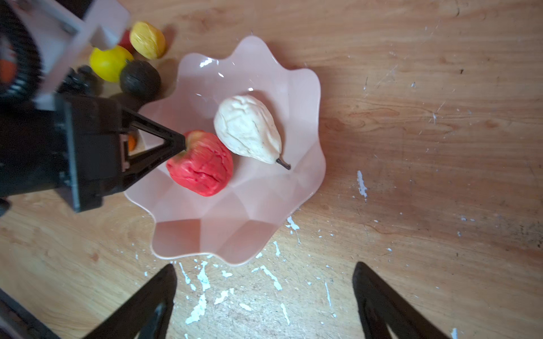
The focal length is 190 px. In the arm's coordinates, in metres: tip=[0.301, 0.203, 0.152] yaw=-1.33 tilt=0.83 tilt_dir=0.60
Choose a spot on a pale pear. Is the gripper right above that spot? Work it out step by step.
Pale pear: at (246, 128)
Going straight down, the gripper lands at: (306, 244)
Error right in the picture ≈ -0.047 m
Error up in the picture ≈ 0.115 m
Picture right, in the arm's axes = (cos(yaw), sin(yaw)) = (cos(-1.33), sin(-1.33)) = (0.238, -0.971)
Picture up, in the arm's axes = (-sin(yaw), cos(yaw)) = (0.971, 0.238)
Move = error right × picture right + error up × picture up = -0.047 × (0.238, -0.971) + 0.115 × (0.971, 0.238) = (0.100, 0.073) m
Goal = tip + move = (0.301, 0.203) + (0.100, 0.073) = (0.401, 0.276) m
Length of the move = √(0.100² + 0.073²) = 0.124 m
Lined up (within 0.02 m)? 0.124 ≥ 0.02, so no
